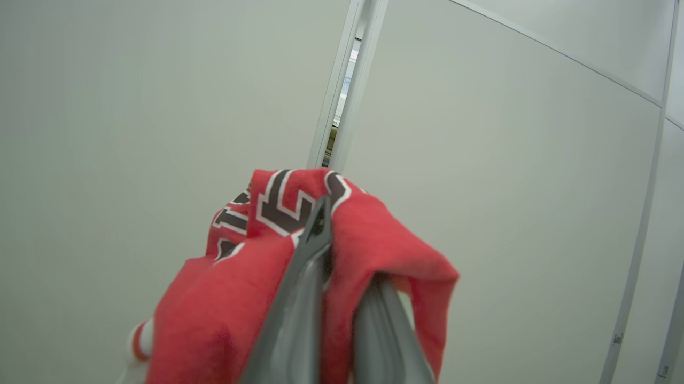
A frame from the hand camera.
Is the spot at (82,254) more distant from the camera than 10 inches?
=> yep
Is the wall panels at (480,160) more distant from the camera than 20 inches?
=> yep
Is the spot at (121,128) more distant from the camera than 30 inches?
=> nope
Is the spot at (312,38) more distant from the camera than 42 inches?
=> nope
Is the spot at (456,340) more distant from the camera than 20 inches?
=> yep
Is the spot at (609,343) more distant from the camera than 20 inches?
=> yep
